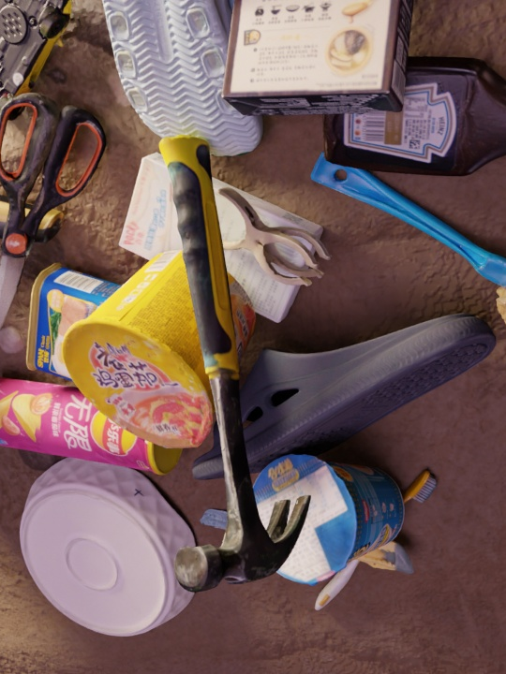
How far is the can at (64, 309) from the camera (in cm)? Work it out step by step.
Edge pixels: (79, 271), (44, 373)
Actual size across the line of sight ~ 9.8 cm
Size in pixels = sqrt((79 - 44)**2 + (373 - 271)**2) = 108 px
Focal length ~ 860 px
Depth = focal length * actual size / size in pixels = 860 * 9.8 / 108 = 78.0 cm
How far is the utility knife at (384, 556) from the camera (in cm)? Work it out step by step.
Edge pixels: (200, 520), (411, 560)
Actual size across the line of sight ~ 19.6 cm
Size in pixels = sqrt((411 - 200)**2 + (560 - 520)**2) = 215 px
Depth = focal length * actual size / size in pixels = 860 * 19.6 / 215 = 78.4 cm
